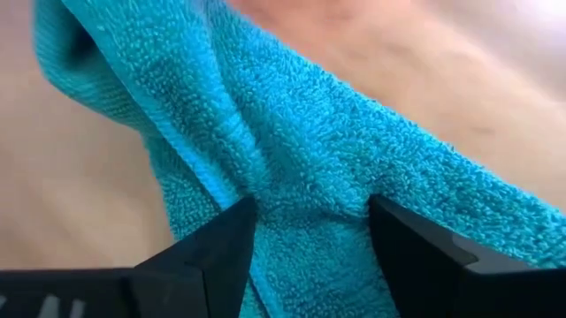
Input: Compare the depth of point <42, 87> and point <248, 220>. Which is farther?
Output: point <42, 87>
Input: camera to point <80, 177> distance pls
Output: 12.3 centimeters
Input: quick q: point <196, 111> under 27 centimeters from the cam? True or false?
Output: true
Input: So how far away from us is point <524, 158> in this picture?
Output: 10.5 centimeters
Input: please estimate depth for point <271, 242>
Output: 10.7 centimeters
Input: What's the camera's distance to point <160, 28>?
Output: 11.2 centimeters
